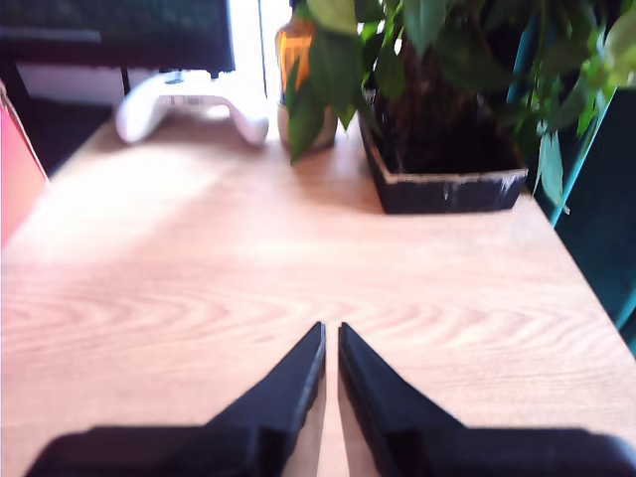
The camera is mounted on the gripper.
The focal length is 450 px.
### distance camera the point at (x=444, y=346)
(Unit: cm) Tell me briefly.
Around 29.4 cm.

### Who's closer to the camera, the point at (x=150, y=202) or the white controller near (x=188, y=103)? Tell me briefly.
The point at (x=150, y=202) is nearer.

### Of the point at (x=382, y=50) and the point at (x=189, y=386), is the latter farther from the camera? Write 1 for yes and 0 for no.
0

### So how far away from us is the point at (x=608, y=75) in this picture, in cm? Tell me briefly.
Around 30.5 cm.

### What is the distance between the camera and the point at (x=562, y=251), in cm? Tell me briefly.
Roughly 36.3 cm from the viewpoint.

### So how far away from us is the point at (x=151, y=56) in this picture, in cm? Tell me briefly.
It's roughly 34.4 cm from the lens.

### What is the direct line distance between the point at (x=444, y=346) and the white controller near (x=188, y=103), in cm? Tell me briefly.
That's roughly 36.5 cm.

